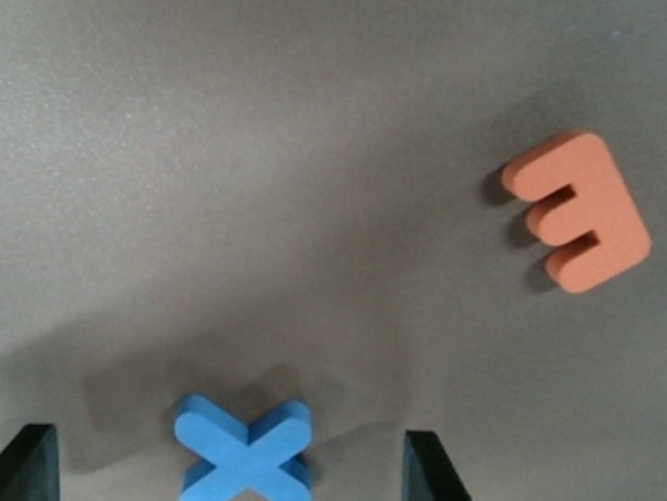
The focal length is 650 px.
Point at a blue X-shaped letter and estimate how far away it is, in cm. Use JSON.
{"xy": [256, 457], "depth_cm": 14.9}
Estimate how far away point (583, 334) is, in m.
0.148
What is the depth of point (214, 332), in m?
0.150
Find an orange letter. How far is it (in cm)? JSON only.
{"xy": [584, 214], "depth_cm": 13.4}
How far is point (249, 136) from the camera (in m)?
0.138
